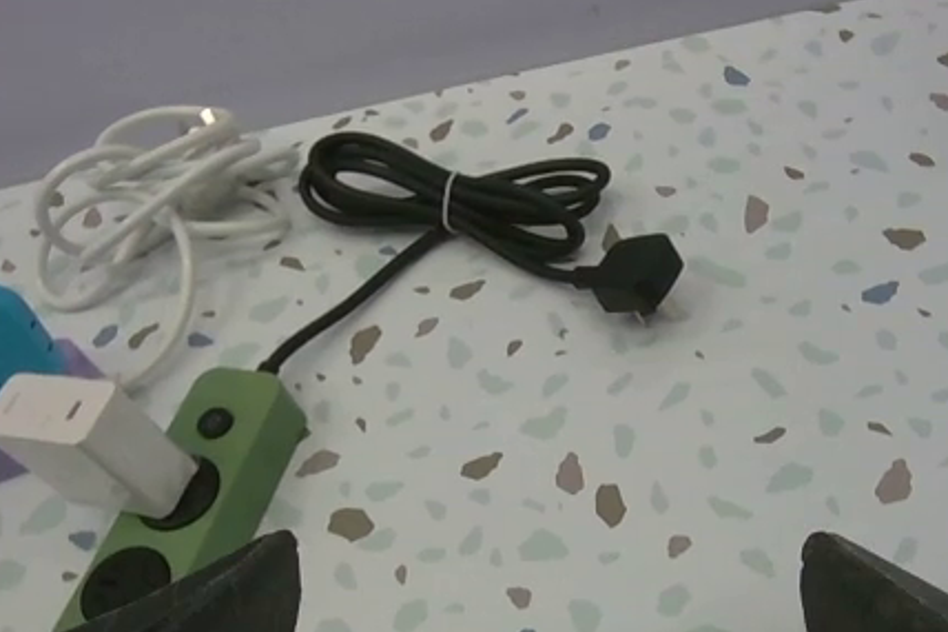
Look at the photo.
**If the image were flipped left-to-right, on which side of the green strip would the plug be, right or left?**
left

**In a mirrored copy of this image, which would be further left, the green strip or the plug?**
the plug

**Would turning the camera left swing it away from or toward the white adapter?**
toward

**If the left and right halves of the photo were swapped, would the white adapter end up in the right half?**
yes

